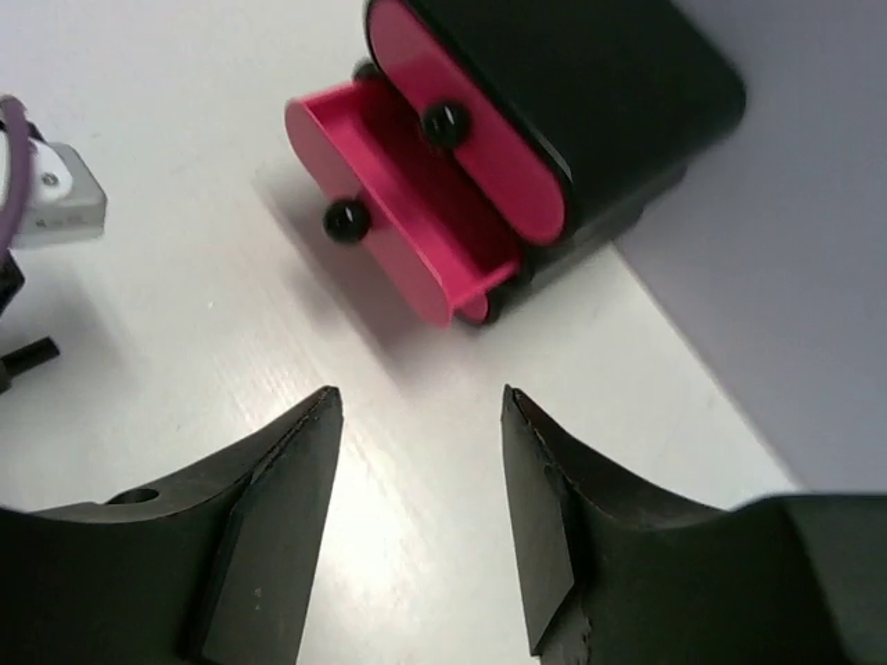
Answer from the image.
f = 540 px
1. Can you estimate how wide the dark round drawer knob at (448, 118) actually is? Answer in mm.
About 28 millimetres
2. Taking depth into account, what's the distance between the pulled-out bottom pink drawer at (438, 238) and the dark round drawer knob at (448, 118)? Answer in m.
About 0.089 metres
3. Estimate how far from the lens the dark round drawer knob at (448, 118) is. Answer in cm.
About 30.8 centimetres
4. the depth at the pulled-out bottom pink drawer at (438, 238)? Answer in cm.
About 37.7 centimetres
